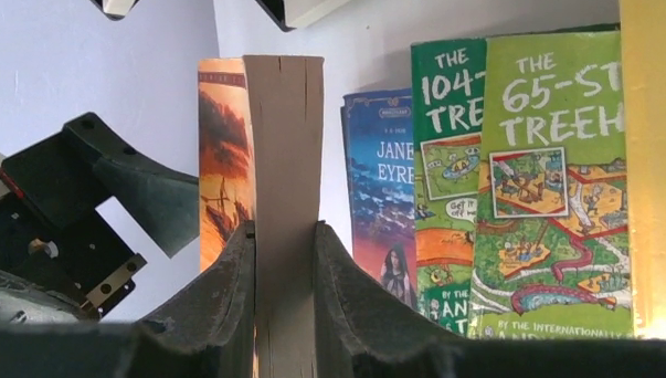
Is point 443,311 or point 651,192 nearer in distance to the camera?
point 443,311

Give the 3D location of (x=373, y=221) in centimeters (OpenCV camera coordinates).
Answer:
(3.6, 2.9, 43.6)

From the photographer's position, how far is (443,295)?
92 mm

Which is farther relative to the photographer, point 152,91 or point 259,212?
point 152,91

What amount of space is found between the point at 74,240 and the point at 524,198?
25.5cm

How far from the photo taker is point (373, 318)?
8.7 centimetres

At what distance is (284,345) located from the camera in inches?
5.21

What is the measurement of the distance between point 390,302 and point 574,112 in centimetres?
21.1

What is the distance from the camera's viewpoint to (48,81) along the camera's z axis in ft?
2.41

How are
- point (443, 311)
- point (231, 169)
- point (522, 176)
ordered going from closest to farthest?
point (443, 311), point (231, 169), point (522, 176)

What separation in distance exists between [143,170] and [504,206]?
20.4 centimetres

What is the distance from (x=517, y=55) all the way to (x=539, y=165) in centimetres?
6.2

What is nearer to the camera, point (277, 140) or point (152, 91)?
point (277, 140)

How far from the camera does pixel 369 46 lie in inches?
19.34

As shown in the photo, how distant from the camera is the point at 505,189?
28.2 cm

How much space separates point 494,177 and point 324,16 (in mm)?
321

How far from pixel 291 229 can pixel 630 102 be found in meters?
0.20

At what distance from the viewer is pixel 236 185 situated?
0.508 ft

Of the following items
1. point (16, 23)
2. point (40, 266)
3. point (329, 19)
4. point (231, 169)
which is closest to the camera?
point (231, 169)

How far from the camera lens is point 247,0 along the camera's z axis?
28.18 inches

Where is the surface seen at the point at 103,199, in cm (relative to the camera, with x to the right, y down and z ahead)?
(-13.3, 0.6, 26.6)

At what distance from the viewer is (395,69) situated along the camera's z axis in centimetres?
46.4

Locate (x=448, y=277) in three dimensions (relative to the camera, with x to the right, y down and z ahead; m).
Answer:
(0.075, 0.058, 0.321)
